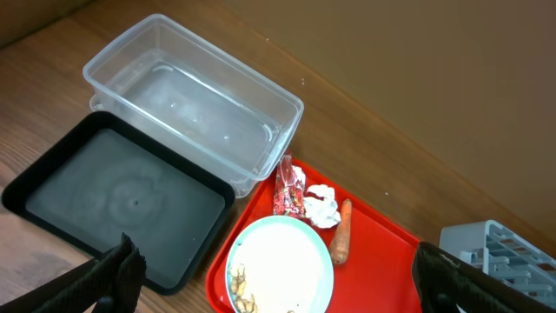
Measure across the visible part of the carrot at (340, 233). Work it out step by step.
True size ~ 12.4 cm
Endpoints: (337, 264), (345, 200)
Apparent size = sqrt((345 - 337)**2 + (264 - 200)**2) = 64 px
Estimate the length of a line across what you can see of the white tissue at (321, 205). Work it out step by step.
True size ~ 7.9 cm
Endpoints: (318, 185), (325, 228)
Apparent size = sqrt((325 - 318)**2 + (228 - 185)**2) = 44 px
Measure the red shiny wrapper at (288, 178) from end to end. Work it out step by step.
True size ~ 11.3 cm
Endpoints: (288, 156), (288, 215)
Apparent size = 215 - 156 = 59 px
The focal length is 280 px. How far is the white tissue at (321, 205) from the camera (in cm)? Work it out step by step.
Depth = focal length * true size / apparent size = 280 * 7.9 / 44 = 50.3 cm
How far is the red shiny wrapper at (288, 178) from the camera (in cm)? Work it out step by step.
Depth = focal length * true size / apparent size = 280 * 11.3 / 59 = 53.6 cm
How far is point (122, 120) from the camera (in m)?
0.459
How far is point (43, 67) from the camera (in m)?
0.485
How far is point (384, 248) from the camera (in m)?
0.556
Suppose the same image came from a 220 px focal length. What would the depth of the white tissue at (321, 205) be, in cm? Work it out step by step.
Depth = focal length * true size / apparent size = 220 * 7.9 / 44 = 39.5 cm
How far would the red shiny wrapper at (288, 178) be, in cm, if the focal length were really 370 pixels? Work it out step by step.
Depth = focal length * true size / apparent size = 370 * 11.3 / 59 = 70.9 cm
